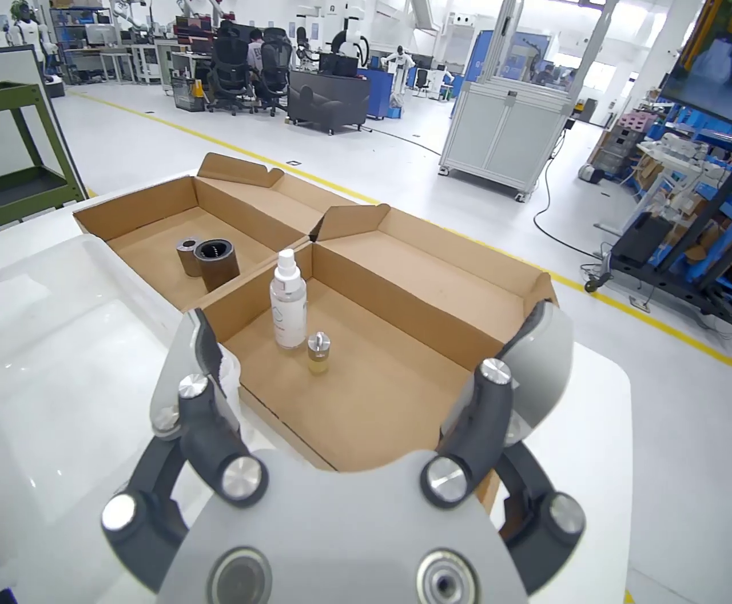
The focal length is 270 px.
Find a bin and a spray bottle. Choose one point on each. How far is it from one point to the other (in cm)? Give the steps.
Bin: pixel (68, 342), depth ~ 32.1 cm
Spray bottle: pixel (287, 304), depth ~ 29.7 cm
Offset in the image plane ~ 28.9 cm
Depth offset = 32.1 - 29.7 = 2.4 cm
Total distance = sqrt(offset in the image plane**2 + depth offset**2) = sqrt(28.9**2 + 2.4**2) = 29.0 cm
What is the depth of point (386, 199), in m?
2.135
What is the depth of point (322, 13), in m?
3.166
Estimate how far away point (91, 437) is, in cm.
25.3
